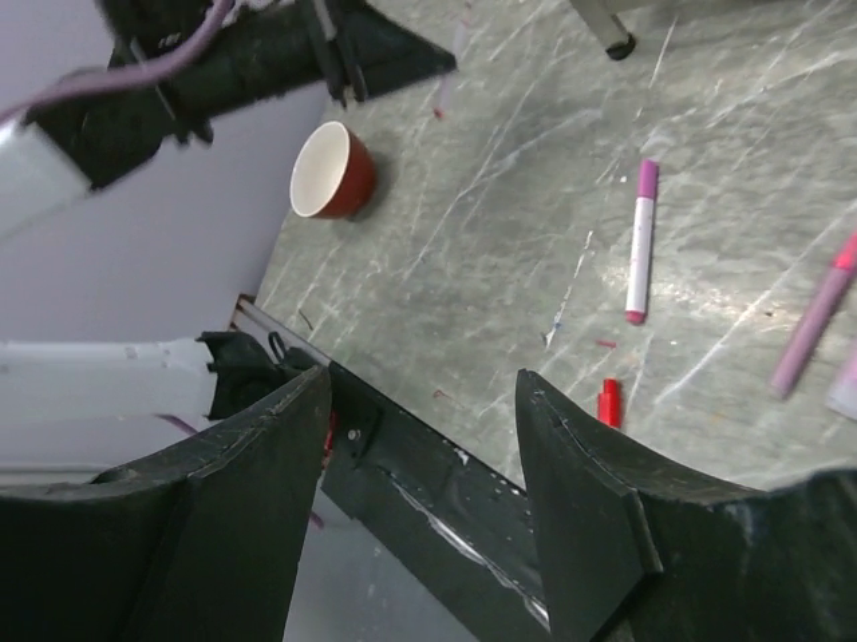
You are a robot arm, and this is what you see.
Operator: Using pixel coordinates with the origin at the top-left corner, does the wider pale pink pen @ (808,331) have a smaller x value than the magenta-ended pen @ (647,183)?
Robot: No
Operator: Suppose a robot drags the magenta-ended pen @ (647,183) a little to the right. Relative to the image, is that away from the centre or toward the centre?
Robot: Away from the centre
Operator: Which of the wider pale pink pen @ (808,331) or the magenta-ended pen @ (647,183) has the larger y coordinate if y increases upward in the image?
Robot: The magenta-ended pen
